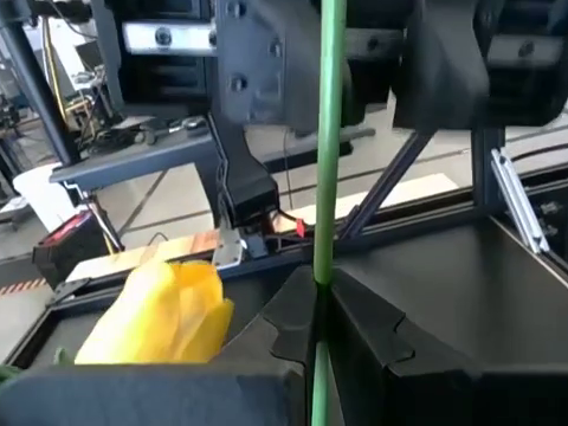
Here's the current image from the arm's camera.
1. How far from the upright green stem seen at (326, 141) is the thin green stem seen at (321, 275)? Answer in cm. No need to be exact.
3 centimeters
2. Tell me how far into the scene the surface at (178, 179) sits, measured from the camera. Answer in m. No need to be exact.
3.78 meters
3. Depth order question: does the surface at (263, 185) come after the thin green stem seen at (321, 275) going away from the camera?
yes
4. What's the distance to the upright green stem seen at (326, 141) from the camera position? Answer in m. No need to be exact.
0.08 meters
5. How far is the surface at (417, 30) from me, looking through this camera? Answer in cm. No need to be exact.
12 centimeters
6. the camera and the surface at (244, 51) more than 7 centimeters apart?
yes
